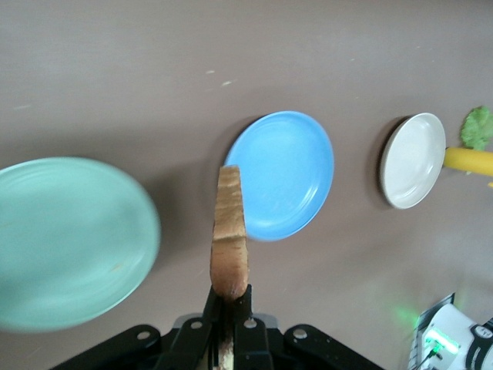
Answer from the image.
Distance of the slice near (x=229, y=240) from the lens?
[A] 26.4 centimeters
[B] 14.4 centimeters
B
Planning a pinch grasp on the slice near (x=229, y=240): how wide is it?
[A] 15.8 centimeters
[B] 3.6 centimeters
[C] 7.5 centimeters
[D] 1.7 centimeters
D
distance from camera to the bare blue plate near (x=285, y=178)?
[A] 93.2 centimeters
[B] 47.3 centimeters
B
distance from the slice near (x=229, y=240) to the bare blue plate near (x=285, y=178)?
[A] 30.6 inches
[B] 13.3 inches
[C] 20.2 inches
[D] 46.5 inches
B
